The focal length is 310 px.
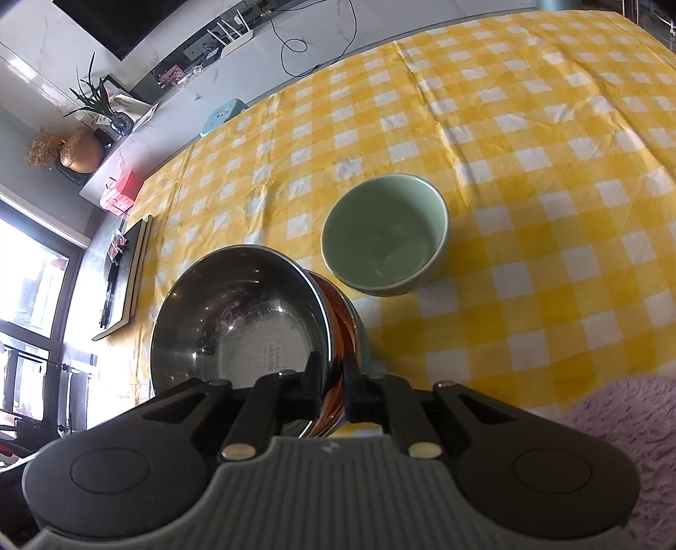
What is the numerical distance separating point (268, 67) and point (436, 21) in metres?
0.828

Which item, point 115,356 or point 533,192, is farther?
point 115,356

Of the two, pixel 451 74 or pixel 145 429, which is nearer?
pixel 145 429

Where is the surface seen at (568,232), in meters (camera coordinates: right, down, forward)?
(0.187, -0.042, 0.198)

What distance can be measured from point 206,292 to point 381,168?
0.713ft

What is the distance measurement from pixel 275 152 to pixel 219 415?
0.394 metres

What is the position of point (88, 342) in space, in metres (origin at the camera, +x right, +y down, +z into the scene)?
(-1.449, 0.342, 1.440)

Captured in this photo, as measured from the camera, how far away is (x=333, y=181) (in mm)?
329

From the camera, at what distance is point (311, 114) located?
1.327 feet

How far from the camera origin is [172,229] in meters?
0.458

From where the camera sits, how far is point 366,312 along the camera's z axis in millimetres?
255

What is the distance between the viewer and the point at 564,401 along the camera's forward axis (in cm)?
16.0

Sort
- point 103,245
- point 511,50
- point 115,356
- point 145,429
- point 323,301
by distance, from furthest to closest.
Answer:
point 103,245
point 115,356
point 511,50
point 323,301
point 145,429

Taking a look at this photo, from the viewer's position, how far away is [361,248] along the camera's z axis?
0.253 metres

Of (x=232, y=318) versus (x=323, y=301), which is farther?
(x=232, y=318)

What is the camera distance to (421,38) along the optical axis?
378 mm

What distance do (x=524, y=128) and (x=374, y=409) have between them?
30.8 cm

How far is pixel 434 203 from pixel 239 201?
27.1 centimetres

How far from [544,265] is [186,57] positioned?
1931 mm

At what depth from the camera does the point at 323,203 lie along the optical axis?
323 mm

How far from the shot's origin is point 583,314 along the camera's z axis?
0.174 meters

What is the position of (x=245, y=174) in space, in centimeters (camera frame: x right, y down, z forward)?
(-12.3, -15.4, 41.4)

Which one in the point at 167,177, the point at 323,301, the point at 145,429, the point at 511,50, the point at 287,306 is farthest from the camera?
the point at 167,177
